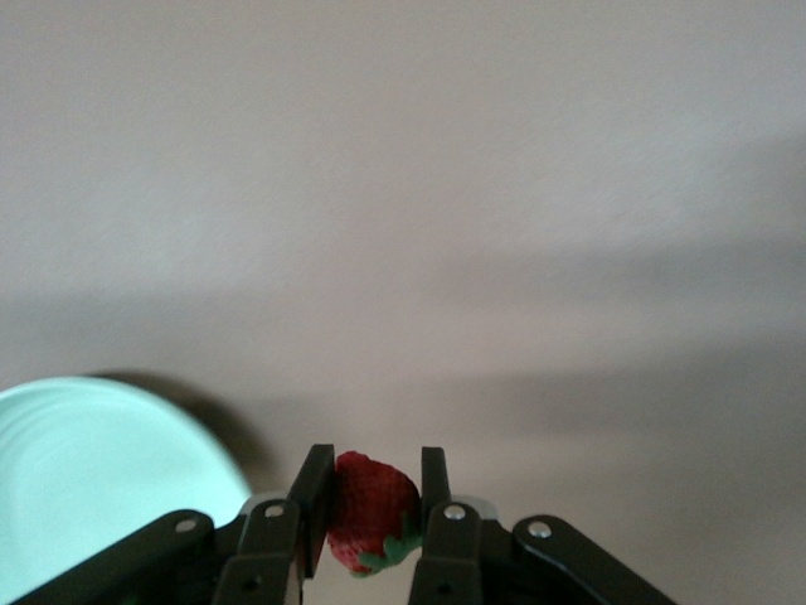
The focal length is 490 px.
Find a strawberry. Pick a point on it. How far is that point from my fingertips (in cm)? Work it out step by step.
Where the fingertips would meet: at (376, 492), depth ≈ 16.4 cm
Strawberry: at (373, 528), depth ≈ 13.6 cm
Ahead = object depth − fingertip depth = 13.6 − 16.4 = -2.8 cm
Right of the fingertips ≈ 0.1 cm
Down from the fingertips ≈ 0.0 cm
Distance = √(ahead² + right² + down²) = √((-2.8)² + 0.1² + 0.0²) = 2.8 cm
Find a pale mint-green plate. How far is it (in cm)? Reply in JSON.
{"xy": [98, 456], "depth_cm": 28.5}
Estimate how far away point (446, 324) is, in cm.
28.0
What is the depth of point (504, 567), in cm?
10.6
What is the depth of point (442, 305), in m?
0.279
